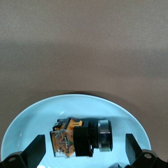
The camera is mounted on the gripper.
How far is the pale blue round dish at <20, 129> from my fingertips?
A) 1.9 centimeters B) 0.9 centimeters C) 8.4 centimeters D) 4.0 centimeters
C)
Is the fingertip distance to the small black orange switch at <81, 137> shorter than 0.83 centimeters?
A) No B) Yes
A)
